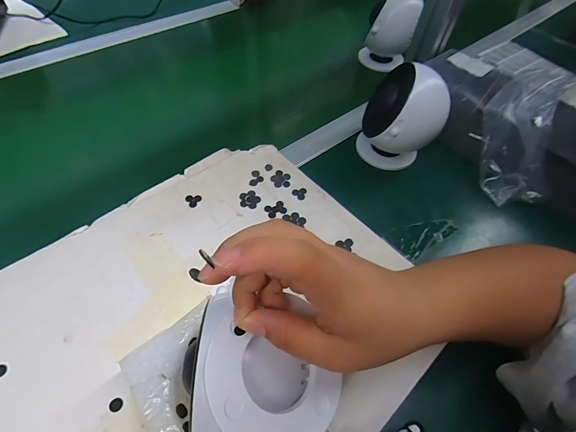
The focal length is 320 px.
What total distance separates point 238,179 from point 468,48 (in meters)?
0.637

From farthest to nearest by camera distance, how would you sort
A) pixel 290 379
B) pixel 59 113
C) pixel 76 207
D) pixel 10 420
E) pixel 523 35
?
pixel 76 207, pixel 59 113, pixel 523 35, pixel 10 420, pixel 290 379

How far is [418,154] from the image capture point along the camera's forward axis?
18.31 inches

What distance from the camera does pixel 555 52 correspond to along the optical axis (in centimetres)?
73.3

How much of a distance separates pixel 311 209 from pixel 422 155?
0.193 metres

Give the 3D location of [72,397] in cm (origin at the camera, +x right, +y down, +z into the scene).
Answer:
(-18.0, 15.2, 27.1)

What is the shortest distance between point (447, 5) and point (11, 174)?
1.215 metres

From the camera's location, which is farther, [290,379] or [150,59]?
[150,59]

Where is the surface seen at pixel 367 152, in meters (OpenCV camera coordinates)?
(0.116, -0.094, 0.475)

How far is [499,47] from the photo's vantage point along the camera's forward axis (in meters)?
0.658

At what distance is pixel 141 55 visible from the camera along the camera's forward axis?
108.2cm

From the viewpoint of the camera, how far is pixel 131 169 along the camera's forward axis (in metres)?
1.211

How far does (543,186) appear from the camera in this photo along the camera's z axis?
40.7 cm

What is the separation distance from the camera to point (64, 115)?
1.030 meters

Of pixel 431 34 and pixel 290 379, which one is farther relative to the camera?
pixel 431 34

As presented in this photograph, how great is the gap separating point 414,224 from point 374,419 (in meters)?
0.220

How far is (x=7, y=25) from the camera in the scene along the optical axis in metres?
0.624

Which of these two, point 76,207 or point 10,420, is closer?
point 10,420

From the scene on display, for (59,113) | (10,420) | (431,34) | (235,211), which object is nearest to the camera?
(10,420)

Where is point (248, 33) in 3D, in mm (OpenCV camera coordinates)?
(-105, -477, 850)

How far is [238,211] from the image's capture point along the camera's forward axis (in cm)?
39.4

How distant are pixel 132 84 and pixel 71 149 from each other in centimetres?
29.6

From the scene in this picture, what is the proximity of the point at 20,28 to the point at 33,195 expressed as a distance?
2.011ft
